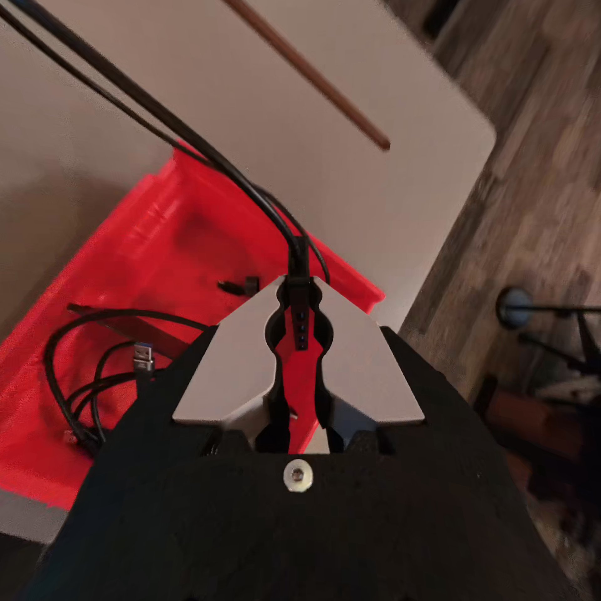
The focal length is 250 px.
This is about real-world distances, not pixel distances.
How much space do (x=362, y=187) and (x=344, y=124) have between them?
85 mm

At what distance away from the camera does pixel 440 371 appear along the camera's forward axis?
128.4cm

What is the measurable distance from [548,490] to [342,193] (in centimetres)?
159.0

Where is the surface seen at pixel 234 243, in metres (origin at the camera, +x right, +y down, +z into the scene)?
(-0.076, -0.065, 0.290)

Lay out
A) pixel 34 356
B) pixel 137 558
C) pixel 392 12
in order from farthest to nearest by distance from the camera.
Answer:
pixel 392 12, pixel 34 356, pixel 137 558

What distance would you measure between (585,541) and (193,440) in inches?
112.57

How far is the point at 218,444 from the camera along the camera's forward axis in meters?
0.06

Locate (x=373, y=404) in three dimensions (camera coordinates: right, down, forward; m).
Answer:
(0.020, 0.028, 0.068)

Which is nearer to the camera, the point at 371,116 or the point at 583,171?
the point at 371,116

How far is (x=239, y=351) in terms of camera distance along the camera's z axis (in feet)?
0.28

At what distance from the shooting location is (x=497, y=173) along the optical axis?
55.30 inches

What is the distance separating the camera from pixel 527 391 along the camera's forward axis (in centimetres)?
147.2

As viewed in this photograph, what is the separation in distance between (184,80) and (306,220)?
0.20m

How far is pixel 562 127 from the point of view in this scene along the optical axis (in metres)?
1.57

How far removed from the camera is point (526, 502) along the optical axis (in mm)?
1486

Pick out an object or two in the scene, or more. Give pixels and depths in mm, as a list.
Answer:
- slim black plastic USB hub (300,321): 141 mm
- red plastic bin (156,253): 250 mm

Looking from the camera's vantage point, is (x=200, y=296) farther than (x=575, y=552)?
No

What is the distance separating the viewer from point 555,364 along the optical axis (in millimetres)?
1543
